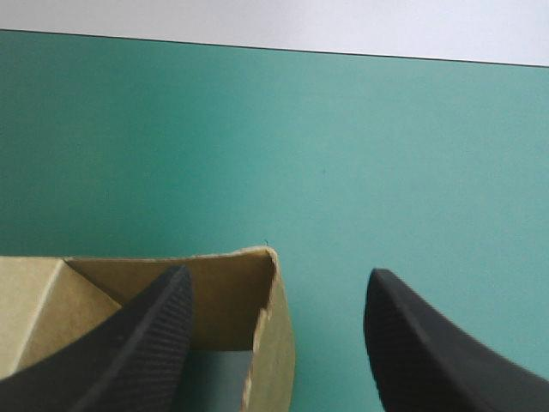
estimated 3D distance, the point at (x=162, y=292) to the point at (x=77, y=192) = 368 mm.
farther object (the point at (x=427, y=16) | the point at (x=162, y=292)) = The point at (x=427, y=16).
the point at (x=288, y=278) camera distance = 375 mm.
